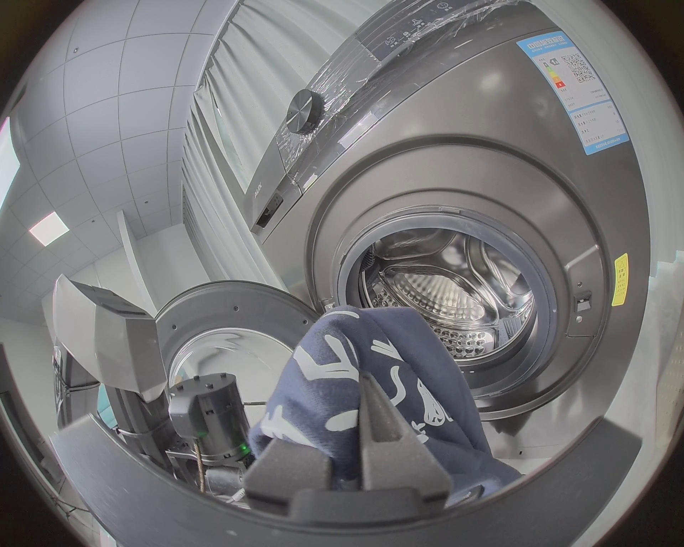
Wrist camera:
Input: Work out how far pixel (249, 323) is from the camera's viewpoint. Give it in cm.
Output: 30.4 cm
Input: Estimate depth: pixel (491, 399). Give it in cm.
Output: 21.8 cm
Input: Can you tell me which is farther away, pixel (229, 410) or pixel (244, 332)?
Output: pixel (244, 332)
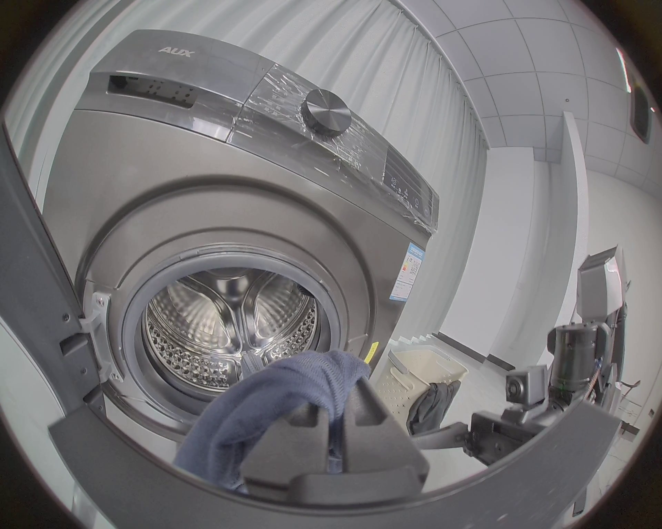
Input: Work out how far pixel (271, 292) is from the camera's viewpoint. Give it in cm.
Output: 52.2 cm
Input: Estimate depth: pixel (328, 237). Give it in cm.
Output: 22.7 cm
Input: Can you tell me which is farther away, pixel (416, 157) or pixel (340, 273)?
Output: pixel (416, 157)
